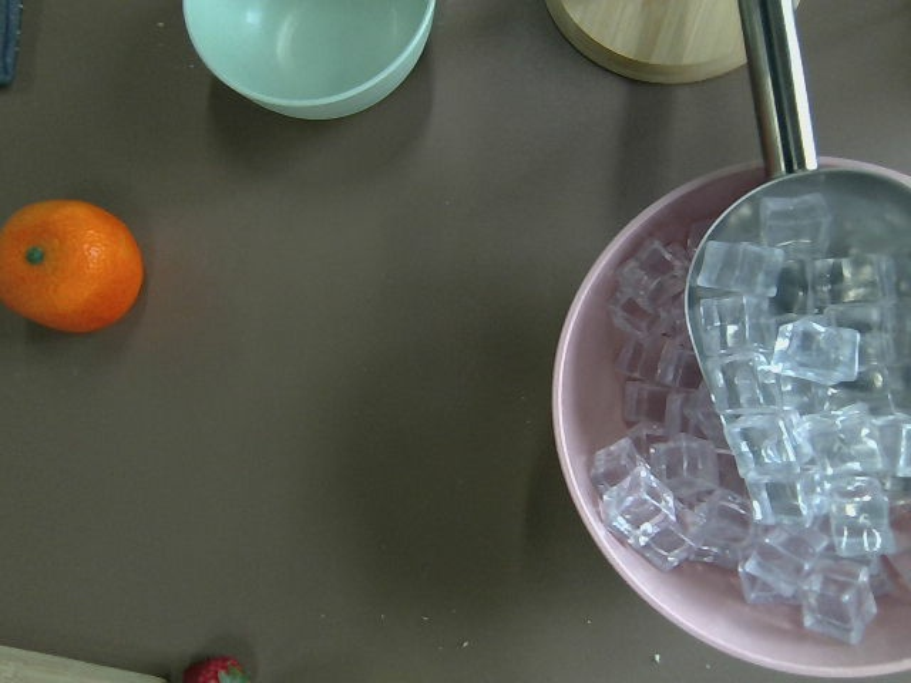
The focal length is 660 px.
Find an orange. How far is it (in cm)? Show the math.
Location: (71, 259)
Edges: (71, 199), (71, 330)
Apparent size = 330 - 199 = 131 px
True size ~ 7.0 cm
Distance = focal length * true size / apparent size = 660 * 7.0 / 131 = 35.3 cm
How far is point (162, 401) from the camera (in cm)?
37.8
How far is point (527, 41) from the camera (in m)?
0.386
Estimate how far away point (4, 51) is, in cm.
40.6
